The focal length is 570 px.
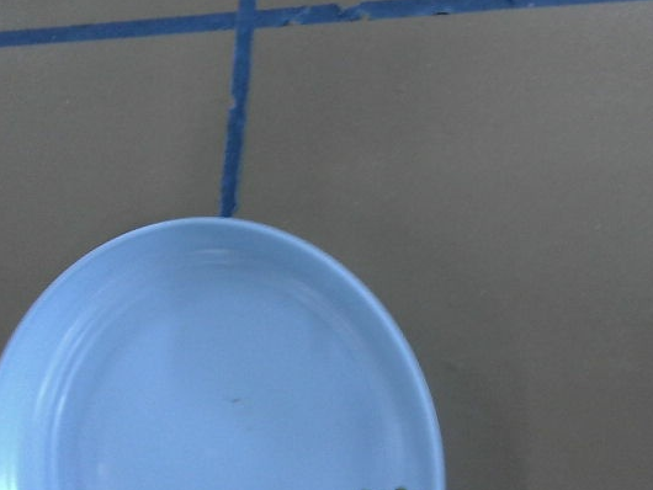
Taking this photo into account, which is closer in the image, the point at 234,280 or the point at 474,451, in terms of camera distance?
the point at 474,451

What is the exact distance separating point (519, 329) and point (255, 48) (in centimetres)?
18.2

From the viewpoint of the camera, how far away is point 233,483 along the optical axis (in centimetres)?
24.1

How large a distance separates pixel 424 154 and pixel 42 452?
21.9 cm

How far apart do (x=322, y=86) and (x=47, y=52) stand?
16.3 centimetres

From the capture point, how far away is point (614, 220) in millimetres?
222

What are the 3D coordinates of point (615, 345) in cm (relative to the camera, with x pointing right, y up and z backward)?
(11.1, -3.9, -21.4)

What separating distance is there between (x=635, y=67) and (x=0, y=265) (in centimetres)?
31.7

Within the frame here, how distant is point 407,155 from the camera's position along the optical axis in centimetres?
25.2

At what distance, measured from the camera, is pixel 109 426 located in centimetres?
26.3

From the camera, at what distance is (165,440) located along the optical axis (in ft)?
0.83

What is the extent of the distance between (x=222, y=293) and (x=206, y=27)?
139 mm

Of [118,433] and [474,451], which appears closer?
[474,451]

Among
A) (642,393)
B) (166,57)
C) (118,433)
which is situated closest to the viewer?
(642,393)

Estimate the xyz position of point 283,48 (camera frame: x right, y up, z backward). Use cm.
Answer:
(-2.1, 9.6, -27.9)

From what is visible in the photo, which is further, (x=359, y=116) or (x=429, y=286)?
(x=359, y=116)

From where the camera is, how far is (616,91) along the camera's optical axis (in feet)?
0.76

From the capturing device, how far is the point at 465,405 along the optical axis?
22.4 centimetres

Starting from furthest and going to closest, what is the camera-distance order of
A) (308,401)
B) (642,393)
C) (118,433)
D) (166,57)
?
(166,57) > (118,433) > (308,401) > (642,393)

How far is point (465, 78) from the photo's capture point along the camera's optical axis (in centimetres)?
25.0

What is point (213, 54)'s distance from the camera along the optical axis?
0.29 metres

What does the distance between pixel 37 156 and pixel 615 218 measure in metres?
0.28

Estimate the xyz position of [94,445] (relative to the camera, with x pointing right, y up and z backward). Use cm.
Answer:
(-10.5, -9.1, -26.3)
